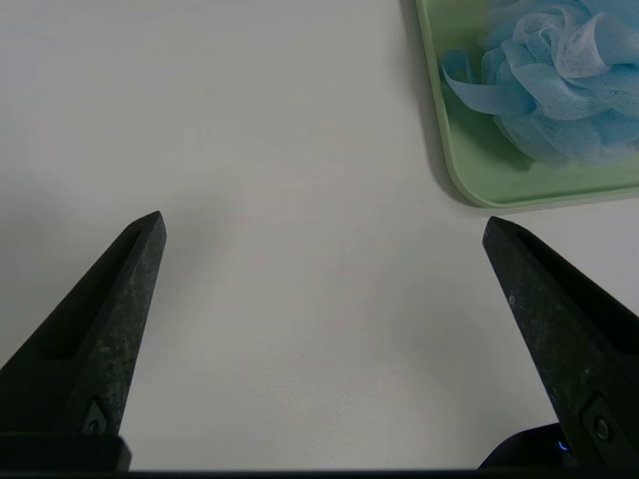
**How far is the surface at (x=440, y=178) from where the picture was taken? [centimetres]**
28.9 centimetres

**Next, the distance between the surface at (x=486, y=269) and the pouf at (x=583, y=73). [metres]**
0.125 metres

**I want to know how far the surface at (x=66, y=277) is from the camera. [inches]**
8.9 inches

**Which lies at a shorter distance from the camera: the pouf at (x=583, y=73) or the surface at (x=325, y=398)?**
The pouf at (x=583, y=73)

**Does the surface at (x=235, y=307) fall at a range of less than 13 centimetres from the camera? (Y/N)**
N

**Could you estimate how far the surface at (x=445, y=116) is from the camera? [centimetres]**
28.5 centimetres

